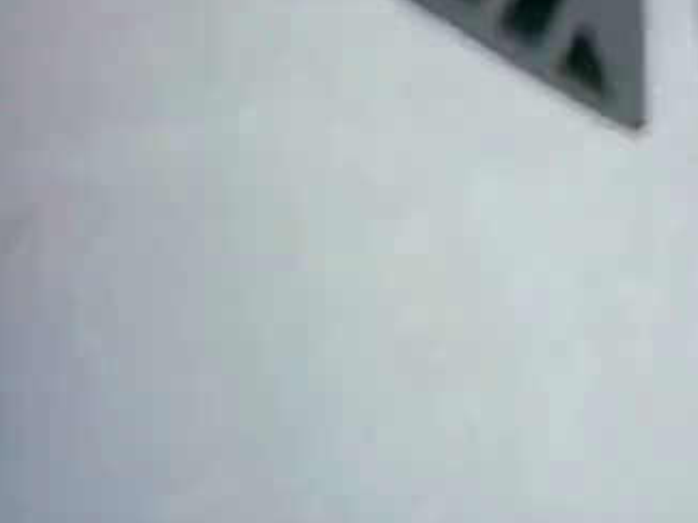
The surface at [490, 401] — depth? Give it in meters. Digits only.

0.216

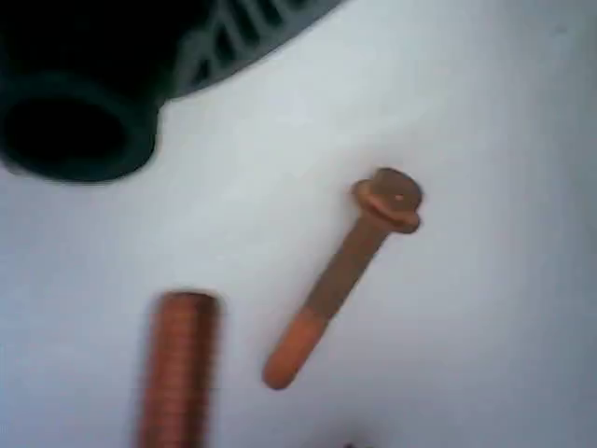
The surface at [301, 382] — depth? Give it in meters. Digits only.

0.220

